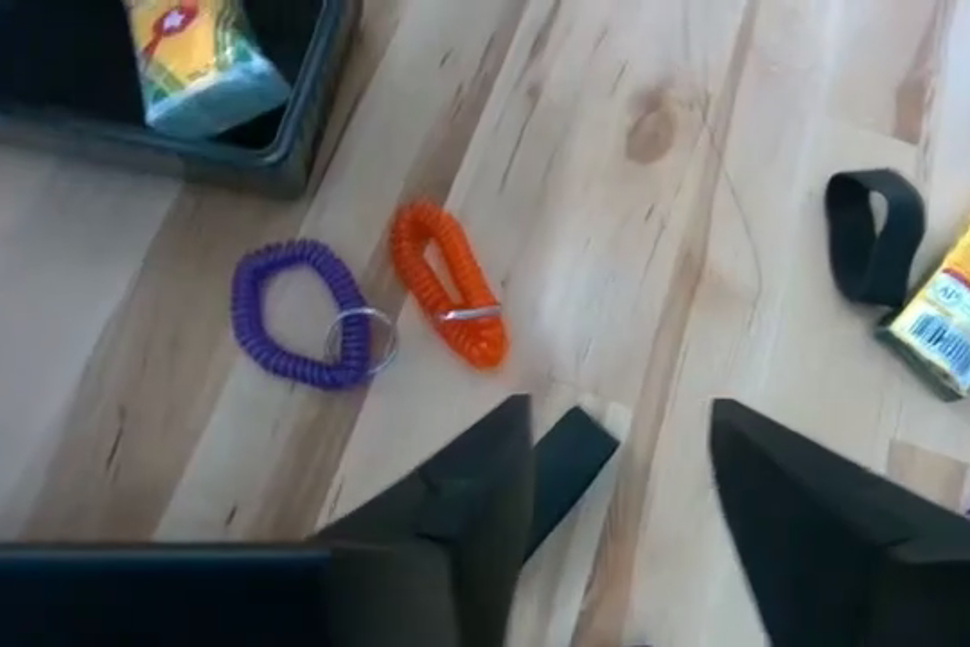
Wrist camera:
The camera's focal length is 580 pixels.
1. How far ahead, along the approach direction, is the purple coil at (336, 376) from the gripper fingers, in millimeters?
74
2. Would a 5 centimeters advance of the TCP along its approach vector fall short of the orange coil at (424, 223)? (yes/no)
yes
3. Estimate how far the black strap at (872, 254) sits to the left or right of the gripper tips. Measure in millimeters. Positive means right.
+100
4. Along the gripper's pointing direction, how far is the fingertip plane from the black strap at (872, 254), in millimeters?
110
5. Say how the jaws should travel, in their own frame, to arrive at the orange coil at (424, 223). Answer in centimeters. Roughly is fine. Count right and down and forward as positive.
(-6, -2, +11)
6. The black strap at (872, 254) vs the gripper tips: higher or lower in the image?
higher
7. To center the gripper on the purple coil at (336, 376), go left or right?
left
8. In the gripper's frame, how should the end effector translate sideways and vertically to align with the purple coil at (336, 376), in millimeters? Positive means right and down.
(-84, +23)
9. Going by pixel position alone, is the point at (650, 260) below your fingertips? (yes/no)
no
